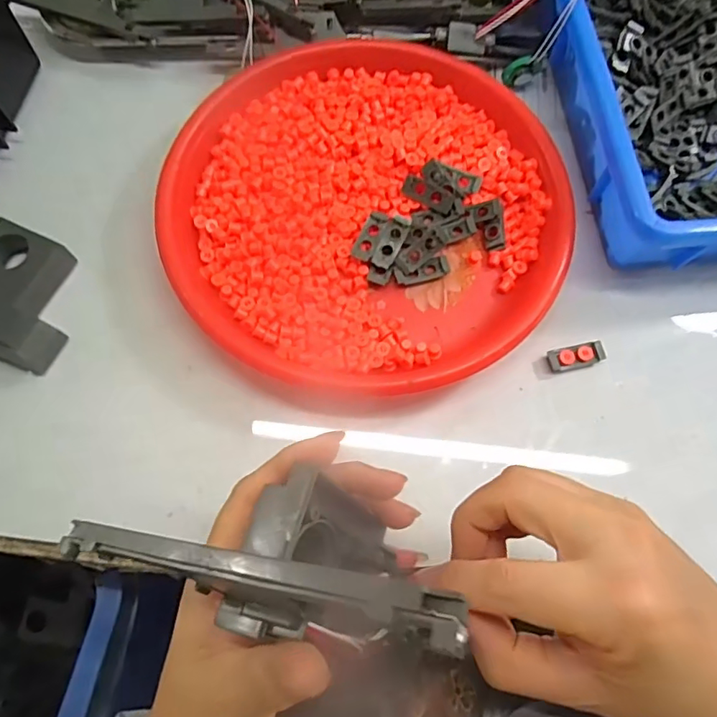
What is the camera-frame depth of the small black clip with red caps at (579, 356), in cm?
32.3
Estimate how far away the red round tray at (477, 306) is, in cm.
34.0
